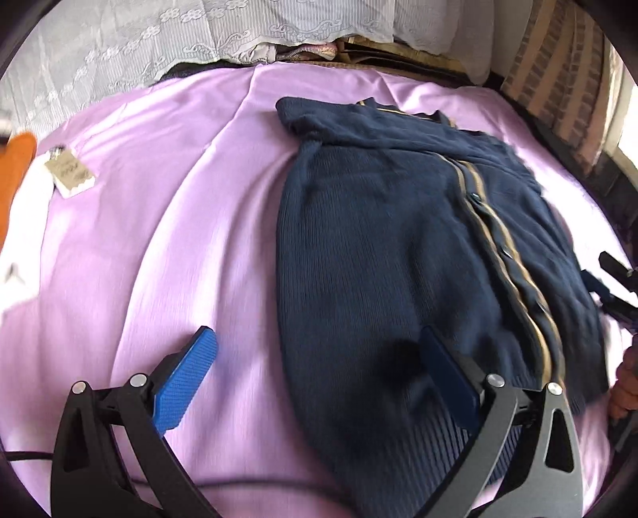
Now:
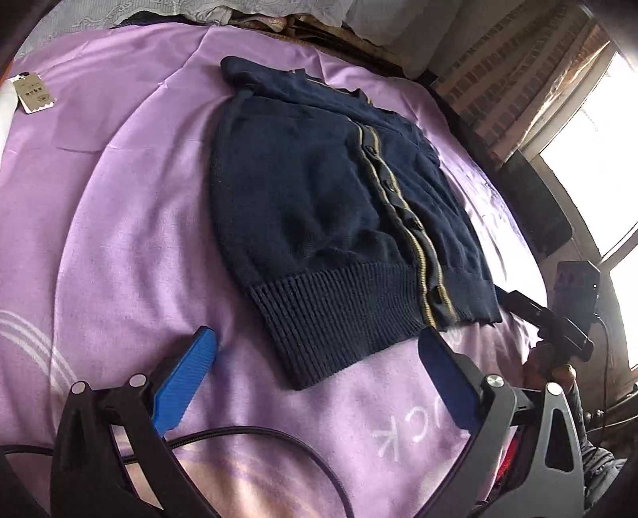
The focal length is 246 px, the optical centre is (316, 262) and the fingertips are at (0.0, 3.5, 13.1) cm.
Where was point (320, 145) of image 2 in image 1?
[415, 208]
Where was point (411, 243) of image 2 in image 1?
[535, 341]
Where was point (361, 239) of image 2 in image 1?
[480, 354]
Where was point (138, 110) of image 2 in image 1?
[183, 188]
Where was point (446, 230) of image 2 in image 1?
[566, 295]
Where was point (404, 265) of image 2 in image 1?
[526, 377]
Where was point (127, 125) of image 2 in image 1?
[170, 213]
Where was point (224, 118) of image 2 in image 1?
[288, 191]
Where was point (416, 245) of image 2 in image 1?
[541, 342]
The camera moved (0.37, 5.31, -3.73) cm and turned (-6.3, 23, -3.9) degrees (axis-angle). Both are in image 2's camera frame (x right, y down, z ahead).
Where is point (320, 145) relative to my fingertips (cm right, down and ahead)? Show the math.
In image 1: (415, 208)
Lens distortion: too large to triangulate
Estimated depth ≈ 20.4 cm
Right of the camera ≈ 0.3 cm
Down from the camera ≈ -10.5 cm
Offset = (right, down, depth) − fingertips = (0.3, -10.5, 20.4) − (0.0, 3.5, 13.1) = (0.3, -14.0, 7.3) cm
Would closing now pinch that exact spot? no
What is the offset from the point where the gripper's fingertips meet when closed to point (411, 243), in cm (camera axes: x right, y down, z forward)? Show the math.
In image 1: (535, 341)
Lens distortion: too large to triangulate
Estimated depth ≈ 17.4 cm
Right of the camera ≈ 7.1 cm
Down from the camera ≈ -1.4 cm
Offset = (right, down, depth) − fingertips = (7.1, -1.4, 17.4) − (0.0, 3.5, 13.1) = (7.1, -4.9, 4.3) cm
Would closing now pinch that exact spot? no
